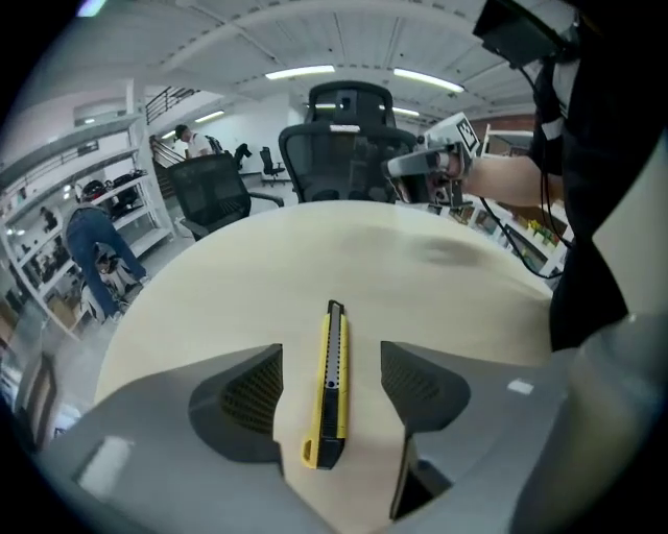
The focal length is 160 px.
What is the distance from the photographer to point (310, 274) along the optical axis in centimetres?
24.9

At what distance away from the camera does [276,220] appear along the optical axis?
0.421 metres

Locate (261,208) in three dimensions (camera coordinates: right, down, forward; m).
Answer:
(-1.551, -1.268, 3.151)

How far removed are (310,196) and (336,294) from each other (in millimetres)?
599

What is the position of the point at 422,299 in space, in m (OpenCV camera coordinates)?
(0.131, 0.050, 0.210)

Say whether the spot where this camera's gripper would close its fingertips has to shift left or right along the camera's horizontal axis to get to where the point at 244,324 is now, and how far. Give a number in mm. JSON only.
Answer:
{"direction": "left", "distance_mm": 116}

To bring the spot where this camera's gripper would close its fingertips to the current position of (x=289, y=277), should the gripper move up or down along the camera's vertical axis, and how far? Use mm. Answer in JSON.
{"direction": "up", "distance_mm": 35}

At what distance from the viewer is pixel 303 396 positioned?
4.59 inches

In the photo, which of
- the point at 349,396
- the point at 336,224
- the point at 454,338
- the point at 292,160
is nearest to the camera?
the point at 349,396

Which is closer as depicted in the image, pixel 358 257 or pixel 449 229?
pixel 358 257

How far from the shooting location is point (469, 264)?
0.284 metres

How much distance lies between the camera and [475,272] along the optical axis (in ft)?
0.860

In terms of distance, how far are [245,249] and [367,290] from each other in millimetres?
257

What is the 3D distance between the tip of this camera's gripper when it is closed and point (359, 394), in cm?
6.8

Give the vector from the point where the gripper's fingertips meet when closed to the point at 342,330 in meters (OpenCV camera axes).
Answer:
(0.004, 0.019, 0.060)

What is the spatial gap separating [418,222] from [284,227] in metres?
0.401

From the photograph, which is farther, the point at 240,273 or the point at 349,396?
the point at 240,273

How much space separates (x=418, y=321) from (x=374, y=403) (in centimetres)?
11.3

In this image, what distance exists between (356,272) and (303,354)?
0.492ft

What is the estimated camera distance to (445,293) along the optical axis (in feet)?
0.718

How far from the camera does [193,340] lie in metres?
0.146

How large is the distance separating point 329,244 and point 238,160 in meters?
5.838

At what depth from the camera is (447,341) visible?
15.6 centimetres

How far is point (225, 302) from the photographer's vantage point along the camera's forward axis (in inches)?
7.72

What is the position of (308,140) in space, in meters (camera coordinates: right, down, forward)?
(-0.087, -0.453, 0.474)

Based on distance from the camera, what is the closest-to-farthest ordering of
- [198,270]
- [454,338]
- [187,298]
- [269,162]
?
[454,338], [187,298], [198,270], [269,162]

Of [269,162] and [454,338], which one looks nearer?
[454,338]
